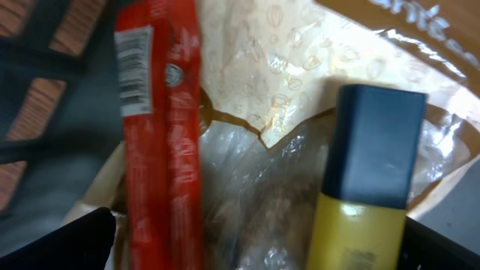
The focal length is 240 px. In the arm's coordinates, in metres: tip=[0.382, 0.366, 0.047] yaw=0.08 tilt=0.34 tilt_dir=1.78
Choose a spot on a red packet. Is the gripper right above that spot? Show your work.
Red packet: at (155, 28)
Spot straight below the gripper: (238, 221)
Gap right in the image ≈ -0.026 m
Gap up in the image ≈ 0.069 m
Image right, in the arm's axes = (cos(yaw), sin(yaw)) = (cos(0.08), sin(0.08)) = (0.997, 0.080)
Image up, in the arm's axes = (-sin(yaw), cos(yaw)) = (-0.080, 0.997)
Move = gap right * image right + gap up * image up = -0.026 * (0.997, 0.080) + 0.069 * (-0.080, 0.997) = (-0.031, 0.067) m
Goal = tip + move = (0.382, 0.366) + (-0.031, 0.067) = (0.351, 0.433) m
Distance to move = sqrt((-0.031)^2 + 0.067^2) = 0.074 m
Lined up (within 0.02 m)? 0.074 >= 0.02, so no
